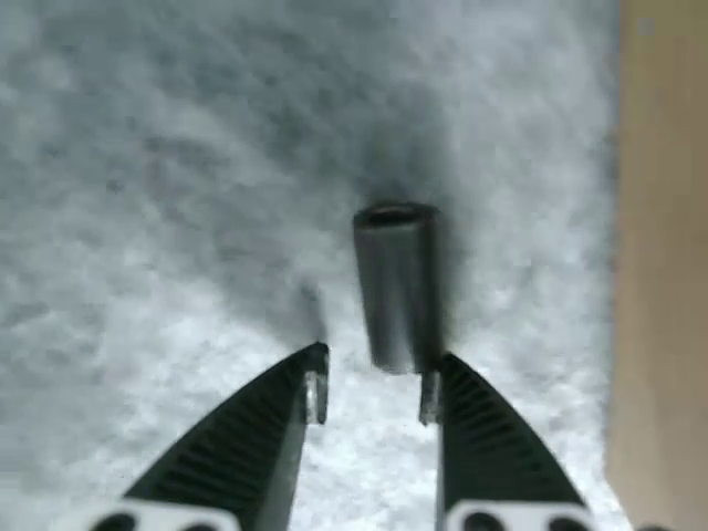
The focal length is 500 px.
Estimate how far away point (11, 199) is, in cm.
11.1
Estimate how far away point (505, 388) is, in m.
0.132
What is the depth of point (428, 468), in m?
0.141
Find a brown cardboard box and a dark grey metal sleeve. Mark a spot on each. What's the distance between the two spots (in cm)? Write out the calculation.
Brown cardboard box: at (664, 278), depth ≈ 9.3 cm
Dark grey metal sleeve: at (395, 282), depth ≈ 10.1 cm
Gap across the image ≈ 5.0 cm
Depth gap = 10.1 − 9.3 = 0.8 cm
Straight-line distance = √(gap across the image² + depth gap²) = √(5.0² + 0.8²) = 5.1 cm
